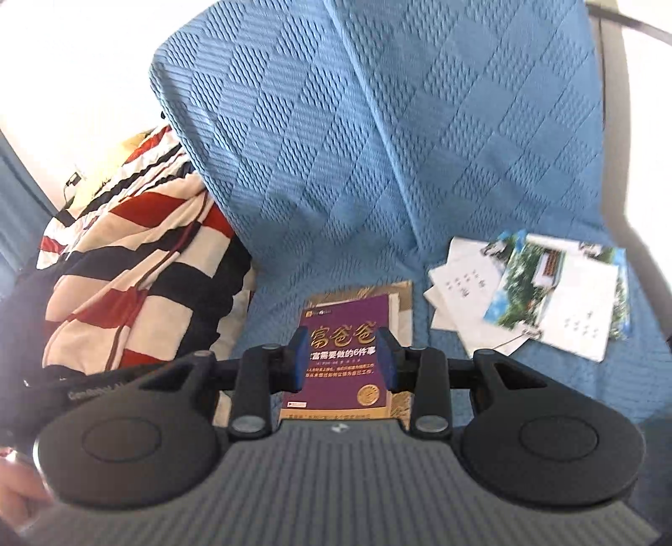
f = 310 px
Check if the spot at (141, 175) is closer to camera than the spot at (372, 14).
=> No.
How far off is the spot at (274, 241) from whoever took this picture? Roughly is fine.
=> Depth: 61 cm.
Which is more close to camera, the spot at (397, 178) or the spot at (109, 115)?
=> Looks like the spot at (397, 178).
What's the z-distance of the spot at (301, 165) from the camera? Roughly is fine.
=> I'd estimate 48 cm.
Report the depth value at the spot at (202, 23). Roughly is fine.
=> About 33 cm.
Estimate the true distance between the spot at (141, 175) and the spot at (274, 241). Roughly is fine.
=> ~82 cm
